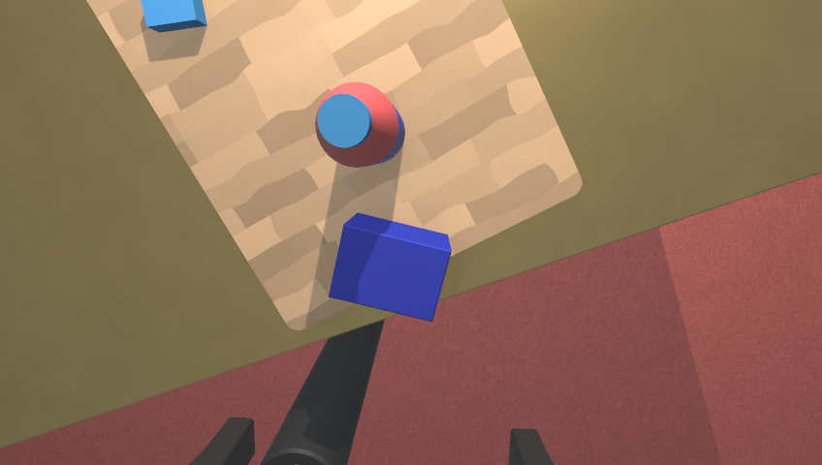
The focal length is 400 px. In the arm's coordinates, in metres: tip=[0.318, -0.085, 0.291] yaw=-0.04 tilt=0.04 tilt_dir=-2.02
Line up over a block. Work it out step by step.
Block: pixel (391, 266)
Spot straight below the gripper: (409, 266)
Error right in the picture ~ -0.015 m
Error up in the picture ~ 0.000 m
Picture right, in the arm's axes = (cos(yaw), sin(yaw)) = (cos(-0.04), sin(-0.04)) = (0.999, -0.040)
Picture up, in the arm's axes = (-sin(yaw), cos(yaw)) = (0.040, 0.999)
Move = error right * picture right + error up * picture up = -0.015 * (0.999, -0.040) + 0.000 * (0.040, 0.999) = (-0.015, 0.001) m
Target = tip + move = (0.318, -0.085) + (-0.015, 0.001) = (0.303, -0.084) m
Distance to move = sqrt((-0.015)**2 + 0.001**2) = 0.015 m
Lined up to begin with (within 0.02 m)? 0.015 < 0.02, so yes
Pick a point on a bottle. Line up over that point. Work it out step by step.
Bottle: pixel (357, 125)
Spot straight below the gripper: (409, 266)
Error right in the picture ~ -0.029 m
Error up in the picture ~ 0.104 m
Picture right, in the arm's axes = (cos(yaw), sin(yaw)) = (cos(-0.04), sin(-0.04)) = (0.999, -0.040)
Picture up, in the arm's axes = (-sin(yaw), cos(yaw)) = (0.040, 0.999)
Move = error right * picture right + error up * picture up = -0.029 * (0.999, -0.040) + 0.104 * (0.040, 0.999) = (-0.025, 0.105) m
Target = tip + move = (0.318, -0.085) + (-0.025, 0.105) = (0.293, 0.020) m
Distance to move = sqrt((-0.025)**2 + 0.105**2) = 0.108 m
Lined up to begin with (within 0.02 m)? 0.108 >= 0.02, so no
